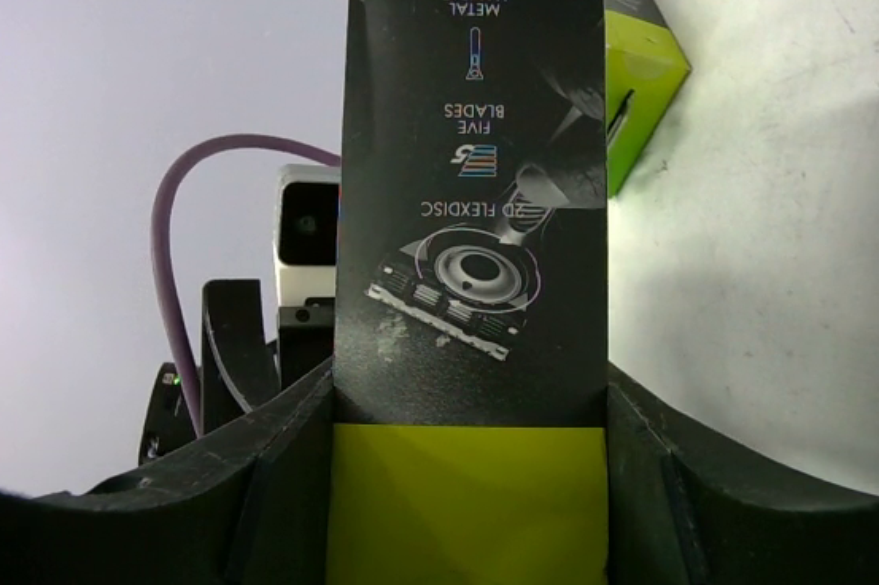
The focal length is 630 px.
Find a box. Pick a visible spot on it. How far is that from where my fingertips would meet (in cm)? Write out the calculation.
Where the fingertips would meet: pixel (459, 361), depth ≈ 14.9 cm
Box: pixel (466, 555), depth ≈ 11.3 cm
Ahead = object depth - fingertip depth = 11.3 - 14.9 = -3.6 cm
Right of the fingertips ≈ 0.2 cm
Down from the fingertips ≈ 3.1 cm
Total distance = √(ahead² + right² + down²) = √((-3.6)² + 0.2² + 3.1²) = 4.8 cm
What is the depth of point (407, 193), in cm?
12.5
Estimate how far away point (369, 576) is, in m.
0.114
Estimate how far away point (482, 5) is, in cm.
13.0
